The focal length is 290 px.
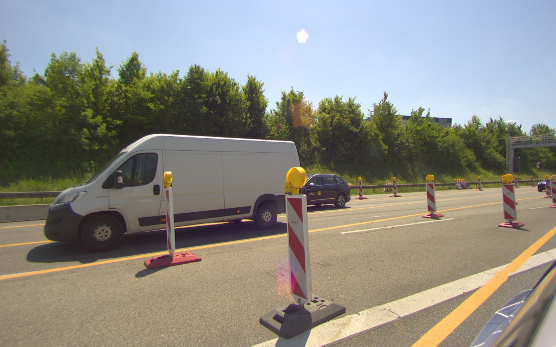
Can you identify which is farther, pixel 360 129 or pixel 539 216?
pixel 360 129

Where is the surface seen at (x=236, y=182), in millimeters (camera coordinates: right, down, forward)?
(-1006, 316, 7586)

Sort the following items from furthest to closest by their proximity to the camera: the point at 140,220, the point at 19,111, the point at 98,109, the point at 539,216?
the point at 98,109
the point at 19,111
the point at 539,216
the point at 140,220

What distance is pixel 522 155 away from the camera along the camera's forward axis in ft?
196

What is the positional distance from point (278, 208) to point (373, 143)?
108ft

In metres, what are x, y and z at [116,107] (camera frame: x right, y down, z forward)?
(-13.55, -5.18, 24.67)

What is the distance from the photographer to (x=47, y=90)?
2136cm

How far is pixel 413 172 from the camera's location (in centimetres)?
3823

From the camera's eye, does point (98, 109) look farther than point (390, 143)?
No

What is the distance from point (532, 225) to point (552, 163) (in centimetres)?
8120

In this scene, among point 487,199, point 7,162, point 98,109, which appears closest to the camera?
point 487,199

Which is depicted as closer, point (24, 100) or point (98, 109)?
point (24, 100)

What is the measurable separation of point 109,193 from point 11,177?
18331mm

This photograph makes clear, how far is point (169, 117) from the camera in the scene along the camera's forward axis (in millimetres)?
26821

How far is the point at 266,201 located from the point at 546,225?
8.19 m

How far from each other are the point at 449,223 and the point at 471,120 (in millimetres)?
64595

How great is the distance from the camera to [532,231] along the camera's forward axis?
7.50 meters

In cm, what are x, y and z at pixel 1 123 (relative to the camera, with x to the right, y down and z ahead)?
(-1879, -312, 1976)

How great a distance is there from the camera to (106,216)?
587cm

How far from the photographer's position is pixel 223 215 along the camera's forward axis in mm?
7234

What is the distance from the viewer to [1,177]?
18.3 meters

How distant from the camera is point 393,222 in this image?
914 centimetres

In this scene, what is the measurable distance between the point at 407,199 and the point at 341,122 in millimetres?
19235
